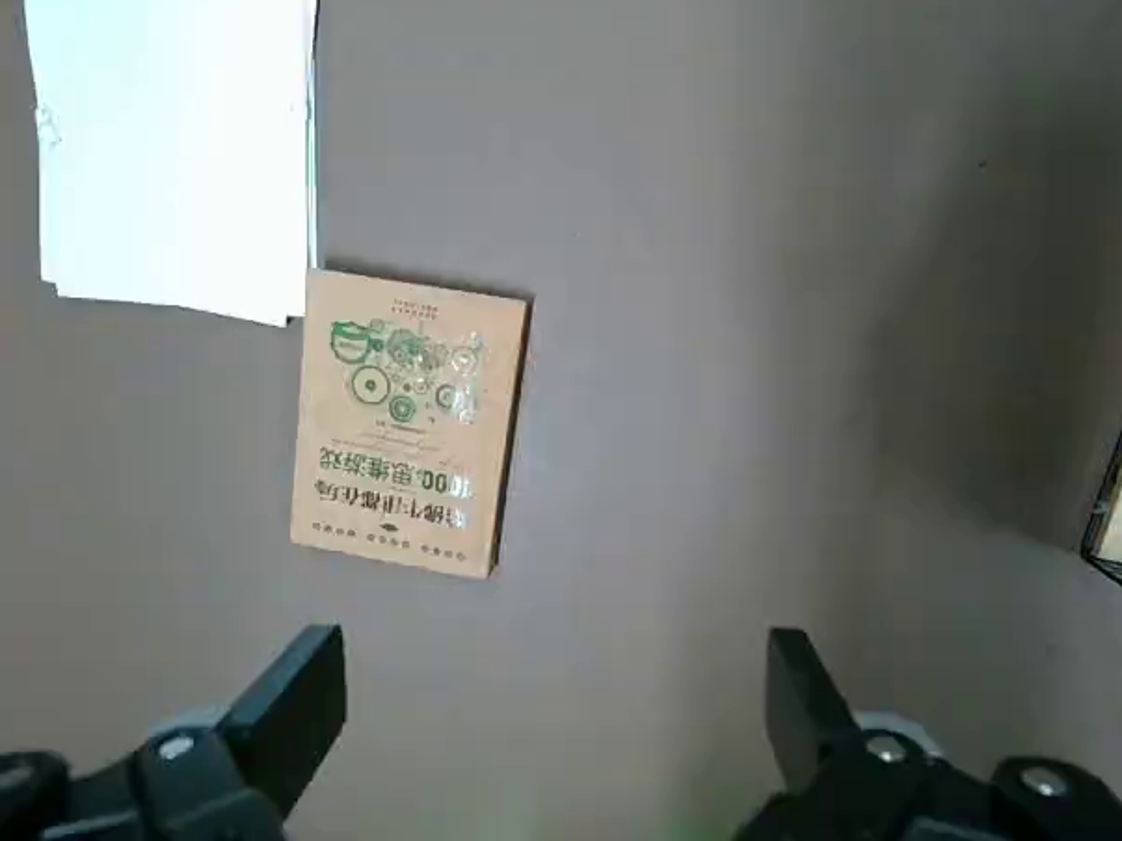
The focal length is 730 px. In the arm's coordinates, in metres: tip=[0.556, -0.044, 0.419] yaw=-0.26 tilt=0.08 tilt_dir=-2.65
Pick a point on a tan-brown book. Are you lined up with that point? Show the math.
Tan-brown book: at (412, 367)
Going straight down, the gripper lands at: (629, 371)
Error right in the image ≈ -0.170 m
Error up in the image ≈ 0.005 m
Image right, in the arm's axes = (cos(yaw), sin(yaw)) = (cos(-0.26), sin(-0.26)) = (0.966, -0.257)
Image up, in the arm's axes = (-sin(yaw), cos(yaw)) = (0.257, 0.966)
Move = error right · image right + error up · image up = -0.170 · (0.966, -0.257) + 0.005 · (0.257, 0.966) = (-0.163, 0.049) m
Goal = tip + move = (0.556, -0.044) + (-0.163, 0.049) = (0.393, 0.005) m
Distance to move = √((-0.163)² + 0.049²) = 0.170 m
Lined up (within 0.02 m)? 0.170 ≥ 0.02, so no
